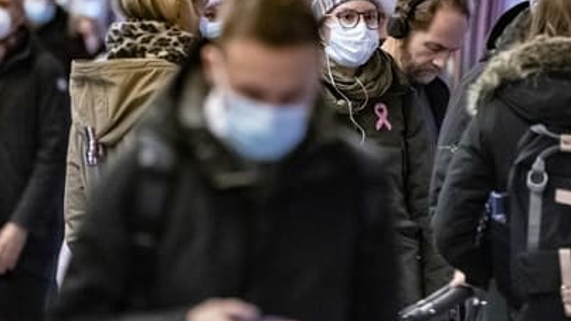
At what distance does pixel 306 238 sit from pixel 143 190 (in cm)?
26

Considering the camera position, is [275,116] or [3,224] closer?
[275,116]

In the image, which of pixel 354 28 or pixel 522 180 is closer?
pixel 522 180

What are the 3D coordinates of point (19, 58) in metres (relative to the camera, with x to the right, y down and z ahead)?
(-0.92, -0.35, 17.56)

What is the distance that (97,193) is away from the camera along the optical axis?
296 inches

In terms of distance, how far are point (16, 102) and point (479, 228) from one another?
6.46 meters

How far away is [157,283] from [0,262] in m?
9.71

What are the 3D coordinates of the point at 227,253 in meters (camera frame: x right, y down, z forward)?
(-0.08, 0.14, 7.38)

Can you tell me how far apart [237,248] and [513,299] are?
3.66 m

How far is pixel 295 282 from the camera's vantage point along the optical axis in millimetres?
7464

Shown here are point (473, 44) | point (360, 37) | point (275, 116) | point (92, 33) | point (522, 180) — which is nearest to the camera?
point (275, 116)

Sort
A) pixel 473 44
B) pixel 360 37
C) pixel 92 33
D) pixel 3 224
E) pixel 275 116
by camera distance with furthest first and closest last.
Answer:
pixel 92 33, pixel 473 44, pixel 3 224, pixel 360 37, pixel 275 116

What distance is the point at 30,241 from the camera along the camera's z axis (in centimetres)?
1743

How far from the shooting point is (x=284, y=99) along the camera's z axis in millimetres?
7217

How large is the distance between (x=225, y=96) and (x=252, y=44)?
12cm

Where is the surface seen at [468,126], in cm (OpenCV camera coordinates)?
(41, -8, 1139)

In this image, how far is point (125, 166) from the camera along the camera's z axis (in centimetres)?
744

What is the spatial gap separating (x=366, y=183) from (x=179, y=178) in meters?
0.34

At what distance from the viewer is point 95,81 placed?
12027 mm

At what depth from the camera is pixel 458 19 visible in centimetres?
1432

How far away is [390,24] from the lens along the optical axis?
14.6 meters

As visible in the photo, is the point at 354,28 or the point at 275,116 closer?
the point at 275,116

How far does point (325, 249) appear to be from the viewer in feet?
24.7
